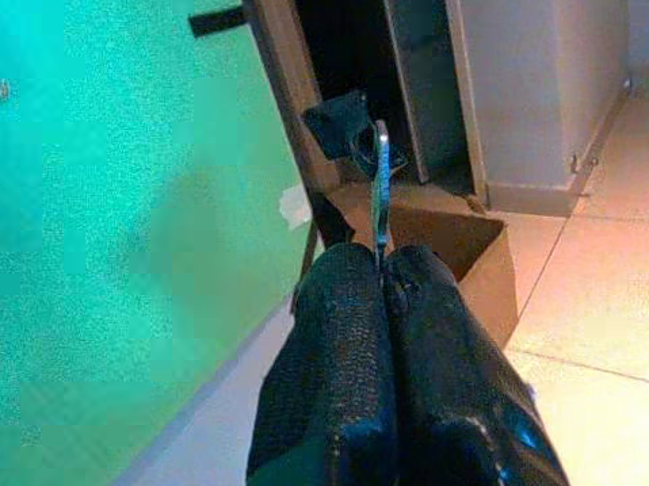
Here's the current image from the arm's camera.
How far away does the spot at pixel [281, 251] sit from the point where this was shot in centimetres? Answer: approx. 56.7 cm
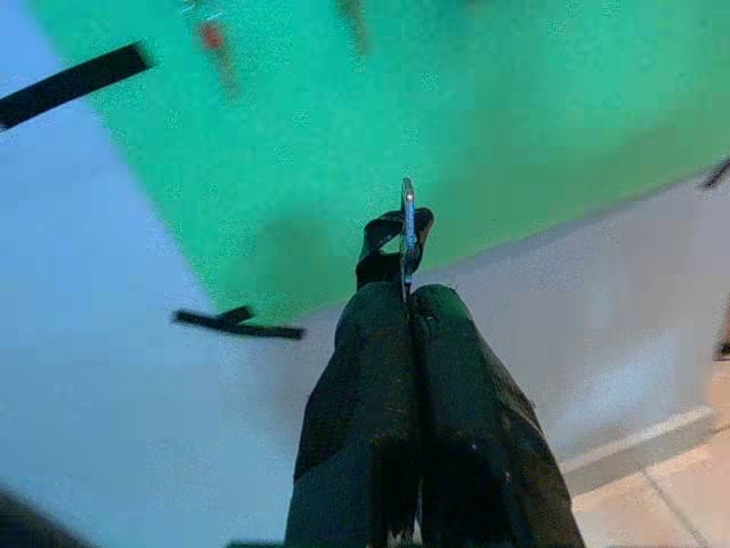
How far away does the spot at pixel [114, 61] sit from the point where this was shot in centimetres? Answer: approx. 30.0 cm
